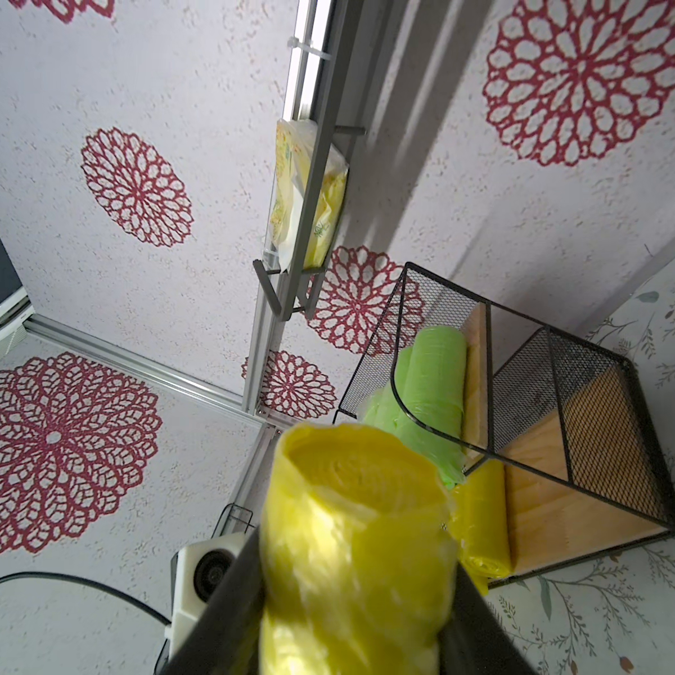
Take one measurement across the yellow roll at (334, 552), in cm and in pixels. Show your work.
True size ≈ 3.9 cm
Opposite edges: (259, 544), (456, 566)
Size in pixels = √((456 − 259)² + (566 − 544)²) = 198 px
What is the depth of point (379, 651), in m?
0.064
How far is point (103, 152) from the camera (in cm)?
53.3
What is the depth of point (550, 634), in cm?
37.4
